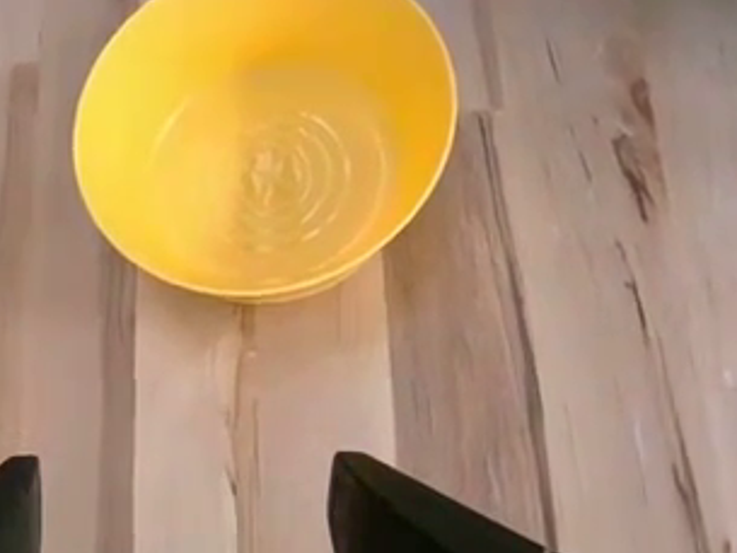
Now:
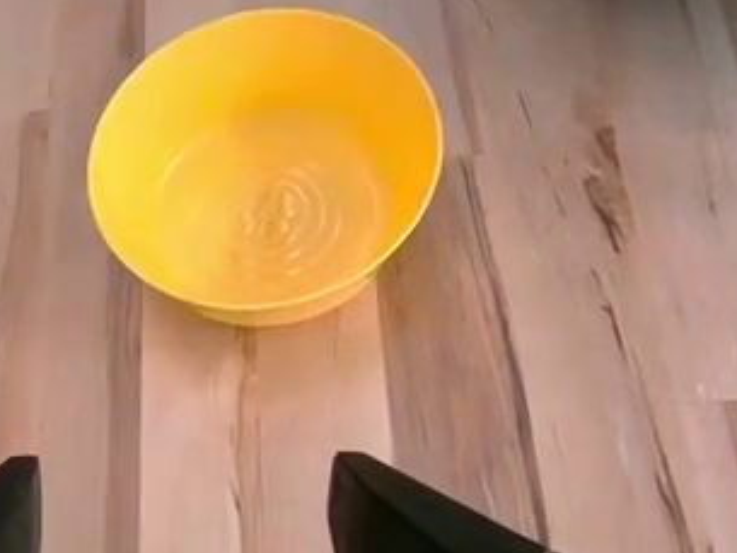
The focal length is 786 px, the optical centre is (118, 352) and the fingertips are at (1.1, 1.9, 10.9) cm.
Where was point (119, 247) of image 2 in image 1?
[107, 225]
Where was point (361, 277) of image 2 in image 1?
[366, 257]
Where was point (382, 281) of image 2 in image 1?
[389, 251]
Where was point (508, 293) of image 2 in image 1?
[524, 267]
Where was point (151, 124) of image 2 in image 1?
[144, 79]
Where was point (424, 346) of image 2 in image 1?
[432, 324]
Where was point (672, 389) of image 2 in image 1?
[697, 374]
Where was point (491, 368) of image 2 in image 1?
[503, 349]
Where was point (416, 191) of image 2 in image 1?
[428, 159]
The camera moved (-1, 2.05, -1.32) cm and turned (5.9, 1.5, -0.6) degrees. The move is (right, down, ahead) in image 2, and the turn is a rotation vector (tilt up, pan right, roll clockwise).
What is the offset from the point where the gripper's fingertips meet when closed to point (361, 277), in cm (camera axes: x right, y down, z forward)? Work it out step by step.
In image 1: (366, 257)
Lens distortion: small
With the camera's turn undone = (366, 257) rotated by (-5.9, -1.5, 0.6) degrees = (342, 341)
Disparity in y = 341 − 277 = 64 px
Pixels from centre = 341 − 352 = -11 px
Depth = (focal length × move down − pixels from centre × move ahead) ÷ disparity = (786 × 2.05 − (-11) × (-1.32)) ÷ 64 = (1611.3 − 14.52) ÷ 64 = 1596.78 ÷ 64 = 24.9 cm
Right of the camera = (x − centre x) × depth ÷ focal length = (361 − 118) × 24.9 ÷ 786 = 7.7 cm
Down from the camera = (y − centre y) × depth ÷ focal length = (277 − 352) × 24.9 ÷ 786 = -2.4 cm
Offset = (right, down, depth) − fingertips = (7.7, -2.4, 24.9) − (1.1, 1.9, 10.9) = (6.6, -4.3, 14.0) cm
Would closing now pinch that exact spot? no
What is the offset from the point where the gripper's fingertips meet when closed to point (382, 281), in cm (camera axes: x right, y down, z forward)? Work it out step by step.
In image 1: (389, 251)
Lens distortion: small
With the camera's turn undone = (389, 251) rotated by (-5.9, -1.5, 0.6) degrees = (365, 336)
Disparity in y = 336 − 281 = 55 px
Pixels from centre = 336 − 352 = -16 px
Depth = (focal length × move down − pixels from centre × move ahead) ÷ disparity = (786 × 2.05 − (-16) × (-1.32)) ÷ 55 = (1611.3 − 21.12) ÷ 55 = 1590.18 ÷ 55 = 28.9 cm
Right of the camera = (x − centre x) × depth ÷ focal length = (382 − 118) × 28.9 ÷ 786 = 9.7 cm
Down from the camera = (y − centre y) × depth ÷ focal length = (281 − 352) × 28.9 ÷ 786 = -2.6 cm
Offset = (right, down, depth) − fingertips = (9.7, -2.6, 28.9) − (1.1, 1.9, 10.9) = (8.6, -4.5, 18.0) cm
Would closing now pinch that exact spot? no
